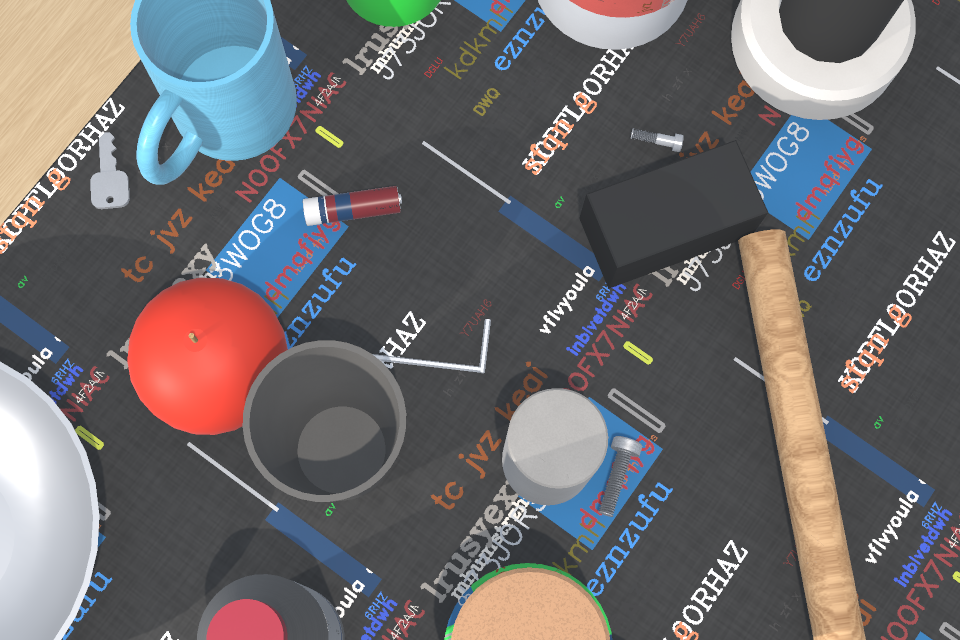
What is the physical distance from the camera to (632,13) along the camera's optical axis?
72.5cm

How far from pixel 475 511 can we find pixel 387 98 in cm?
22.7

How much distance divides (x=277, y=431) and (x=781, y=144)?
31.1 centimetres

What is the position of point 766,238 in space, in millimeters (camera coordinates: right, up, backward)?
(147, 42, -718)

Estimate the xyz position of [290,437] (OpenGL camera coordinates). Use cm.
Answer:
(-9.4, -5.8, -69.5)

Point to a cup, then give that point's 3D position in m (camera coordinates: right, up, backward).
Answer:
(324, 421), at (-0.079, -0.052, -0.715)

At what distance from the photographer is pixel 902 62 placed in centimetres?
73.5

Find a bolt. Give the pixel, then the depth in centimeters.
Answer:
(618, 471), 70.5 centimeters

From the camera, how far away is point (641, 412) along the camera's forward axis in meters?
0.723

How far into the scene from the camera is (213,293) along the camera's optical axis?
66.7 cm

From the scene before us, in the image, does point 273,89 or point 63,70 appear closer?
point 273,89

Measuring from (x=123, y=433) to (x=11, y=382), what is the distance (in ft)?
0.210

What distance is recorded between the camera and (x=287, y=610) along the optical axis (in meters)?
0.573

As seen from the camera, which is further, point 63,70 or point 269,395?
point 63,70

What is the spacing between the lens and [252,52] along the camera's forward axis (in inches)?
29.92

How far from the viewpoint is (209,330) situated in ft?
2.153

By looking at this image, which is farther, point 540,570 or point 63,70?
point 63,70

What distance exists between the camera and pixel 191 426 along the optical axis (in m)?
0.670

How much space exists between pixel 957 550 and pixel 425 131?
1.150 ft
